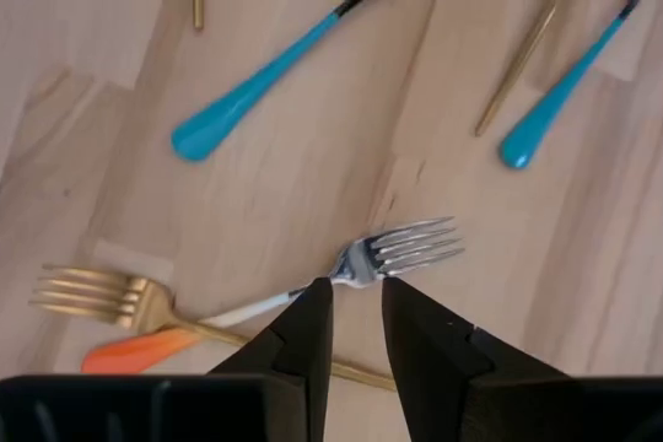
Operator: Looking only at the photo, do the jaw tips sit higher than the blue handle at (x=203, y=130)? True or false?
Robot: False.
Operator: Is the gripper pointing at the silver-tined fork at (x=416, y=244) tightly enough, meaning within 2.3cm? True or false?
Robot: false
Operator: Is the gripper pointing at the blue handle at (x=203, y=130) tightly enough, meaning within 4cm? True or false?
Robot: false
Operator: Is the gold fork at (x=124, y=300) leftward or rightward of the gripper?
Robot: I'm going with left.
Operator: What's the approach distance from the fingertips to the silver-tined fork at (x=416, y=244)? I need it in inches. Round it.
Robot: 4in from the fingertips.
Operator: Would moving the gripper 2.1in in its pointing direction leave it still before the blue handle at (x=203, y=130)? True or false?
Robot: true
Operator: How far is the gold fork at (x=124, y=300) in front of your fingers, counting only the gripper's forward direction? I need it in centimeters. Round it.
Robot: It's 8cm.
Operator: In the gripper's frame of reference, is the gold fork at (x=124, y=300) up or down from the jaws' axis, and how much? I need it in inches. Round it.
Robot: Shift 2in down.
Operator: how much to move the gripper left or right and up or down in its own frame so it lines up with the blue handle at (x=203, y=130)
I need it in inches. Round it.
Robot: The gripper should go 3in left and 1in up.
